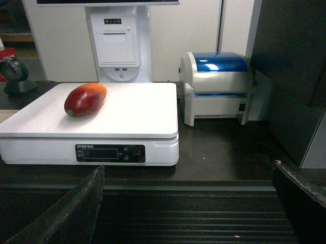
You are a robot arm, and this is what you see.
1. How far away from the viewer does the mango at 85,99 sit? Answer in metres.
0.396
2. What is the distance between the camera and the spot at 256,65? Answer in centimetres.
48.3
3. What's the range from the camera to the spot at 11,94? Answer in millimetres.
770
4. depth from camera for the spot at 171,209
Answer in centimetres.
42.4
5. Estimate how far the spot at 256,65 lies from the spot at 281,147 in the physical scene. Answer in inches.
8.0
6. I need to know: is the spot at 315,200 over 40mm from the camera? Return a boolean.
true
